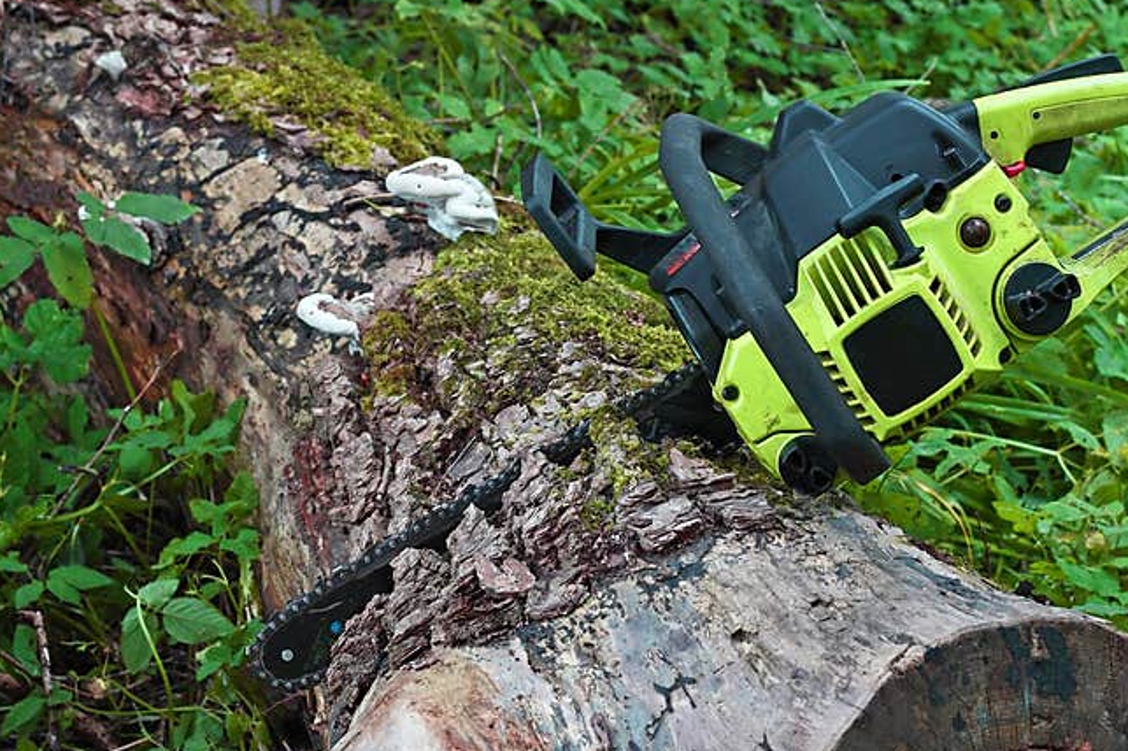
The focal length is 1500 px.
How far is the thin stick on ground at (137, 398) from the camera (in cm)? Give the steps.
Edges: (176, 355), (55, 514)
Actual span ~ 43.7 cm
Span in the image = sqrt((176 - 55)**2 + (514 - 355)**2) = 200 px
Distance from the camera = focal length * actual span / span in the image = 1500 * 43.7 / 200 = 327.8 cm
